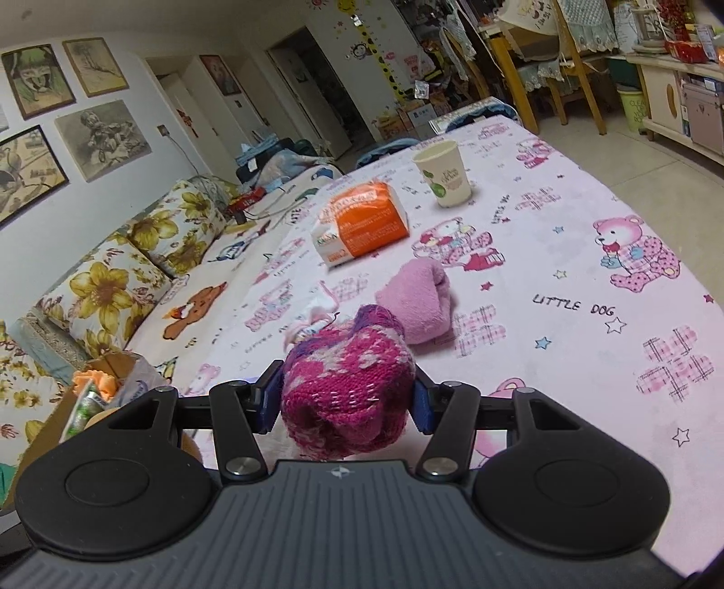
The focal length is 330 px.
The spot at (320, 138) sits 3.9m from the camera.
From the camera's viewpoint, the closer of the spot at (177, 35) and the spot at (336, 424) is the spot at (336, 424).
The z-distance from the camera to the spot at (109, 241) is 1.1m.
